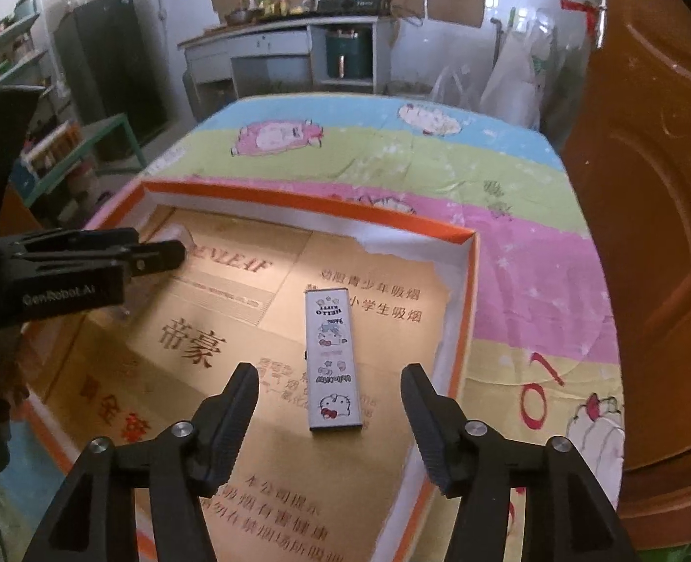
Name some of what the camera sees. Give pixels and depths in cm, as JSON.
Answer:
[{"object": "orange-rimmed tray", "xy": [465, 268], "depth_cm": 17.5}, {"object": "sheep-print cloth", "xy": [386, 160], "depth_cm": 28.7}, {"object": "Hello Kitty box", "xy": [333, 361], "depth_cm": 14.6}]

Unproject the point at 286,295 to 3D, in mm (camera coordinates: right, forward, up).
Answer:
(-36, 186, -9)

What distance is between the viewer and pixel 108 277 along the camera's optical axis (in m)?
0.102

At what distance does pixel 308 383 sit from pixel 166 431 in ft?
0.267

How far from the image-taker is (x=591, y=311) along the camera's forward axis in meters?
0.174

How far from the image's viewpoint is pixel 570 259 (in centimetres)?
20.4

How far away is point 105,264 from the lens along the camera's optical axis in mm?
101

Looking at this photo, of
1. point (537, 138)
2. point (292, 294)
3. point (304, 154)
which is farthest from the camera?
point (537, 138)

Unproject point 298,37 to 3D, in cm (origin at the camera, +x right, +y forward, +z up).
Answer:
(-21.5, 112.7, 120.8)

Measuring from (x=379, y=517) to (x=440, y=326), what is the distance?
10.9 cm

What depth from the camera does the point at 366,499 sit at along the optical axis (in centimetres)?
11.6

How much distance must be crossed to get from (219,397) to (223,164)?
29.0cm

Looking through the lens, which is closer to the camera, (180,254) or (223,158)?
(180,254)

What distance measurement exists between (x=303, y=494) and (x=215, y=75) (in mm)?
2007

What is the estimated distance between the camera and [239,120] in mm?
395

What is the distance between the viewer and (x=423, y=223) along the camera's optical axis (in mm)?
183

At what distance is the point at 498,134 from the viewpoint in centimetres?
34.2

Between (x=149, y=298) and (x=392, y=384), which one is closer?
(x=392, y=384)
